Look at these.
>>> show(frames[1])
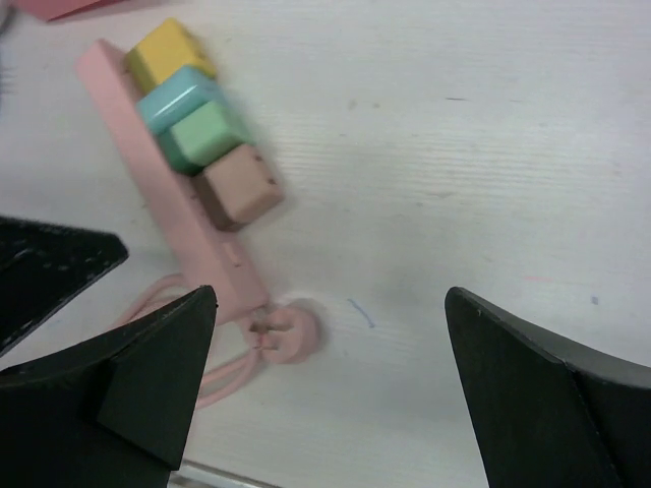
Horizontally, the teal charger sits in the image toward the left.
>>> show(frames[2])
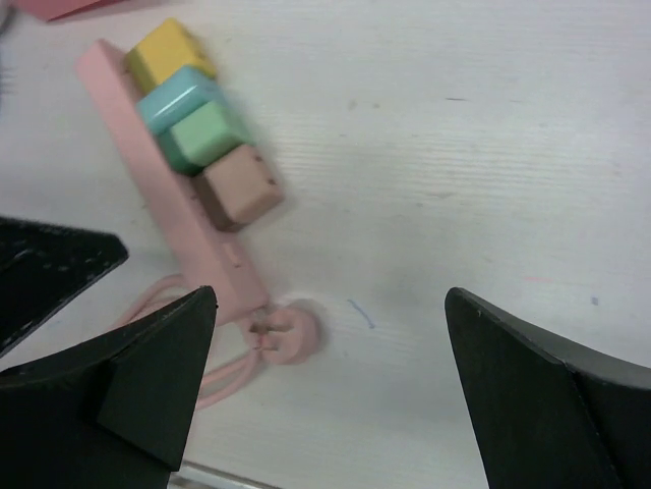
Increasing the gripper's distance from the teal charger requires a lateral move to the right.
